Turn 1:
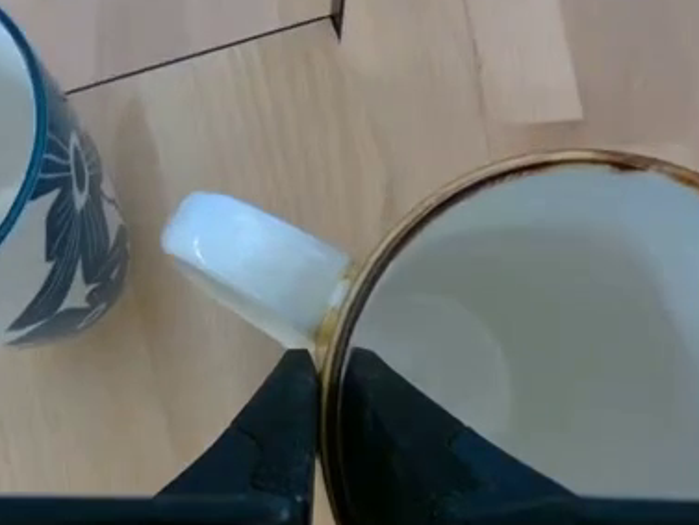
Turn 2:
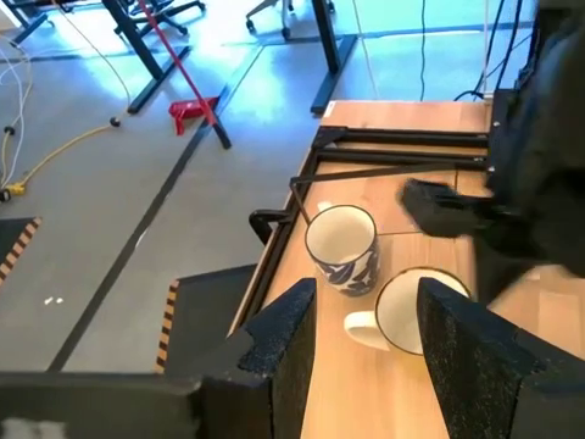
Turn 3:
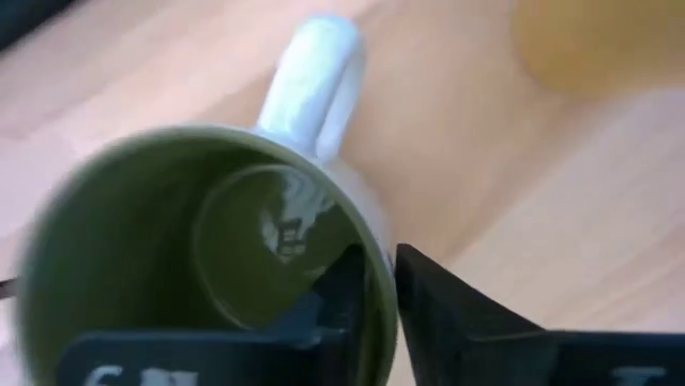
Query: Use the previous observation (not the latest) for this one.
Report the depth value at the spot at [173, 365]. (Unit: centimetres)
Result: 152.6
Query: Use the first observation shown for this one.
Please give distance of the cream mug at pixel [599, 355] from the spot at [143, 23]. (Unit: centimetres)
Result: 26.5
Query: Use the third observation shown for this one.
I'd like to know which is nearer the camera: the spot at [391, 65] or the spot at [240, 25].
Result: spot at [391, 65]
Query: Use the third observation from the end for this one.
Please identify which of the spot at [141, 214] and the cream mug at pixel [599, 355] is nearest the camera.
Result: cream mug at pixel [599, 355]
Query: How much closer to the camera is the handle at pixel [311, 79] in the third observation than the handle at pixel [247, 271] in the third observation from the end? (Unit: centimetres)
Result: 2.7
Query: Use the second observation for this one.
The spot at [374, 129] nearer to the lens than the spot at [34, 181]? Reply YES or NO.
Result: YES
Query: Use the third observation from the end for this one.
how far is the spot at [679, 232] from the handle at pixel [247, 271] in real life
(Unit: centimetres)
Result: 8.3
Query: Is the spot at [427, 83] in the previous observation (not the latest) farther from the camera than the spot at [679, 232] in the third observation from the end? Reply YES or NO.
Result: YES
